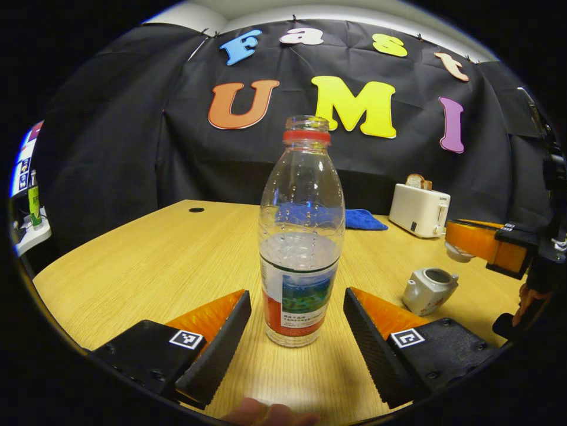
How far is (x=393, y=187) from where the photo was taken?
23.50 inches

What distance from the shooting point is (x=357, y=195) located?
63.0cm

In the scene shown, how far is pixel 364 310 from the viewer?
3.95 inches

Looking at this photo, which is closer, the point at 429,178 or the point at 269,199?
the point at 269,199

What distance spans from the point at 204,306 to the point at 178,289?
130 millimetres

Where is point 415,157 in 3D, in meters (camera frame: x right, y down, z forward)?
(0.486, -0.239, 0.543)

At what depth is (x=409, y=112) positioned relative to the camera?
0.496 metres

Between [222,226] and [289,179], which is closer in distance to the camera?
[289,179]

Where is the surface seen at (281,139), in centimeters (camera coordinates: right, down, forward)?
(-1.2, -29.5, 62.1)

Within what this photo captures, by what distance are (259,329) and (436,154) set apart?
82.0cm

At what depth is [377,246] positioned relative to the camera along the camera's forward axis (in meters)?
0.372

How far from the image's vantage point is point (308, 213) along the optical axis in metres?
0.100

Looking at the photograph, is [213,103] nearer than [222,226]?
No

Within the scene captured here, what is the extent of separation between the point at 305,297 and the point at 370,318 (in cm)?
4.6

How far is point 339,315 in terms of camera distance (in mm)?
180

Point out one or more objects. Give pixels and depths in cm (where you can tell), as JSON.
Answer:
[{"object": "white teapot", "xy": [428, 290], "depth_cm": 14.3}, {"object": "small white lid", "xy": [458, 252]}, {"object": "clear water bottle", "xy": [302, 236]}]

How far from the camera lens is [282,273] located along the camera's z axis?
4.26 inches

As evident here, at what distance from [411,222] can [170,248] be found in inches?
23.61
